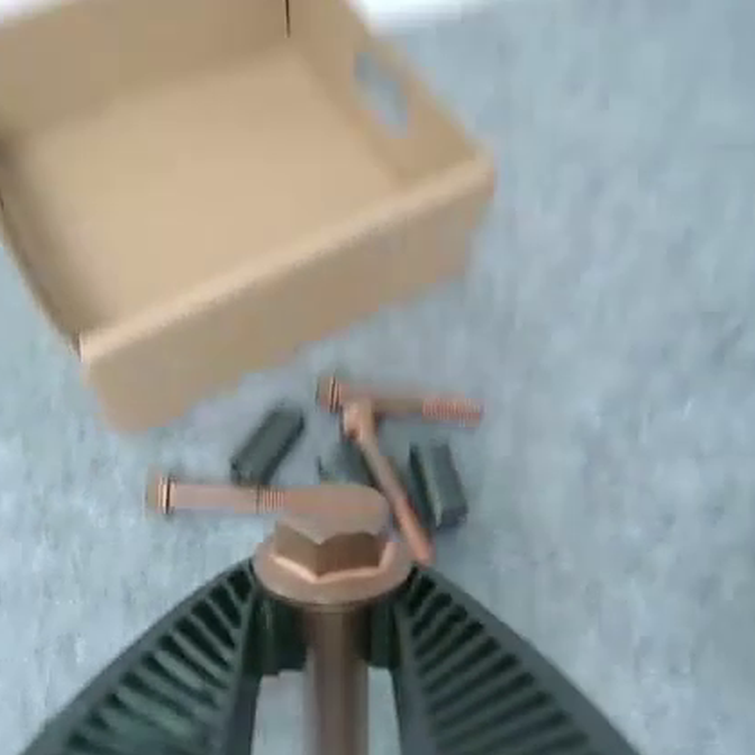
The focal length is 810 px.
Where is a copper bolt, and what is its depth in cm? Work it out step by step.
Pixel: (336, 391)
Edges: (318, 393), (481, 408)
Apparent size = sqrt((481 - 318)^2 + (408 - 393)^2) = 164 px
Physical size ≈ 7.4 cm
Distance from the camera = focal length * physical size / apparent size = 810 * 7.4 / 164 = 36.5 cm
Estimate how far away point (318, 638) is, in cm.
11.6
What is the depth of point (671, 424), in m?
0.376
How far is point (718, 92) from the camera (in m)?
0.474
